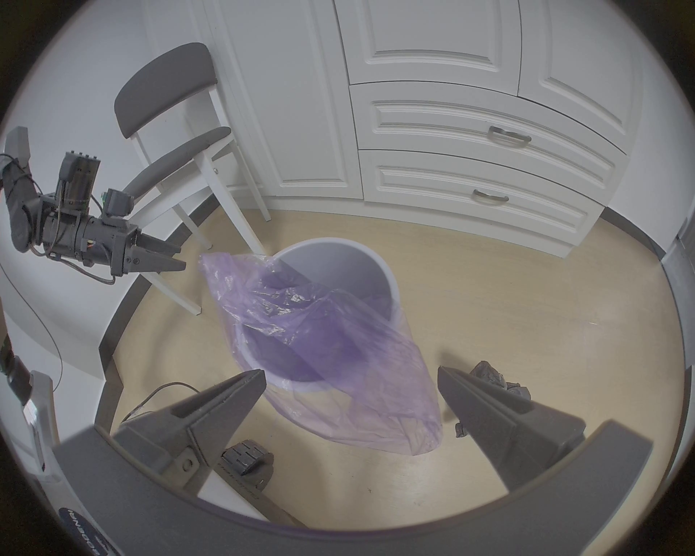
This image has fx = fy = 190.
Input: What's the distance to the spot at pixel (442,164) from the camera position?
Output: 43.2 cm
Input: Given the spot at pixel (237,242) and the spot at pixel (426,219), return the one farther from the camera.
Output: The spot at pixel (237,242)
Input: Would the spot at pixel (504,350) be farther from the viewpoint than the spot at pixel (375,165)?
Output: No
Input: Taking 110 cm as the threshold, is the spot at pixel (294,127) beyond it from the camera?
Output: No
Input: camera to the spot at pixel (227,210) distance pls
Output: 36.8 cm
